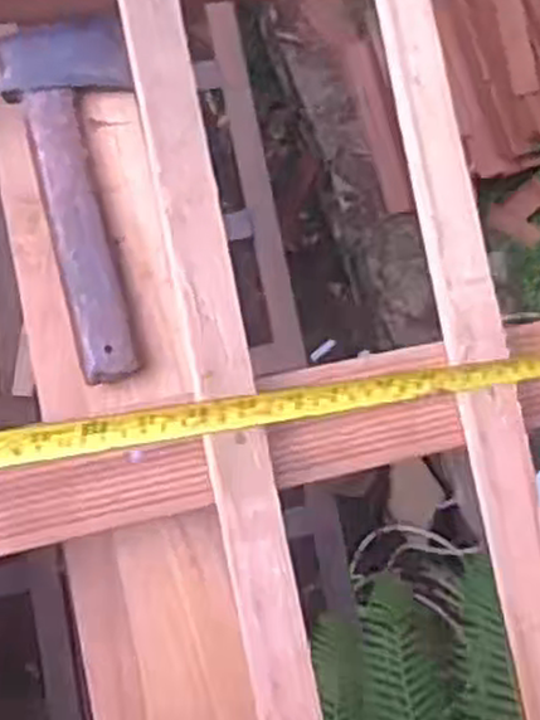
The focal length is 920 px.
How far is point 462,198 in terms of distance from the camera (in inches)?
22.67

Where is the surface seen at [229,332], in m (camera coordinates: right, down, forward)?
(-0.024, -0.016, 0.543)

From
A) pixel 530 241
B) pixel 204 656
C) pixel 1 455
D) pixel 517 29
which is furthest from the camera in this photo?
pixel 530 241

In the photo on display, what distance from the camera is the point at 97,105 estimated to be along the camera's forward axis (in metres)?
0.603

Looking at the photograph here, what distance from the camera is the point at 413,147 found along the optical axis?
1.916ft

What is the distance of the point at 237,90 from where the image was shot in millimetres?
2706

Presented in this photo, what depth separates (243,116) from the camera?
8.944 feet

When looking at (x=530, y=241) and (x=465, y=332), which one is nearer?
(x=465, y=332)

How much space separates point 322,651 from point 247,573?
68.4cm

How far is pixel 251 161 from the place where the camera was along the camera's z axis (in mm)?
2676

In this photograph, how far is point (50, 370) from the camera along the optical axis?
2.060ft

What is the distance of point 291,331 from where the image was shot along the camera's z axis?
9.180 ft

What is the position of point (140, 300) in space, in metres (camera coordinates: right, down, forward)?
(-0.085, -0.039, 0.604)

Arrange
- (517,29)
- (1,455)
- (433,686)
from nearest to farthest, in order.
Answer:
(1,455) → (433,686) → (517,29)

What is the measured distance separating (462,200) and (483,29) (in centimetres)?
220.1

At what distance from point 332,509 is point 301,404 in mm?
2367

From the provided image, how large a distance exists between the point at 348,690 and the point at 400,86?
80.8cm

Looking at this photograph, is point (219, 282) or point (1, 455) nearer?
point (1, 455)

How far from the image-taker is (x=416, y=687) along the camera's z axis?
111.3cm

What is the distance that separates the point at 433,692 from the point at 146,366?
69.5cm

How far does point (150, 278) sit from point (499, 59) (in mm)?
2282

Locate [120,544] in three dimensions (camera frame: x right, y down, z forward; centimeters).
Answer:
(-9.5, 11.7, 59.2)
